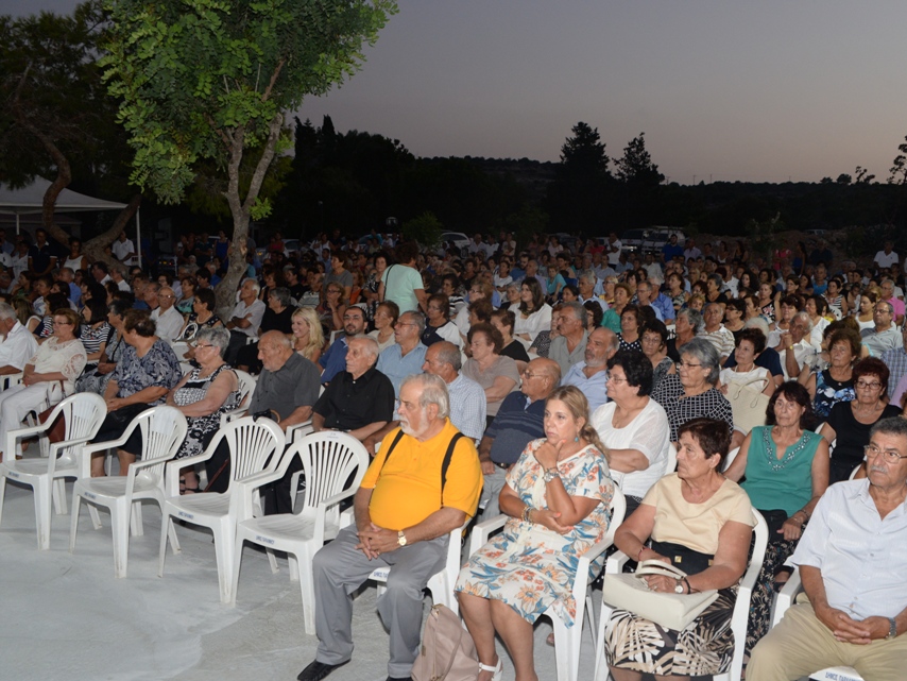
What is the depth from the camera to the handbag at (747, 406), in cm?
450.3
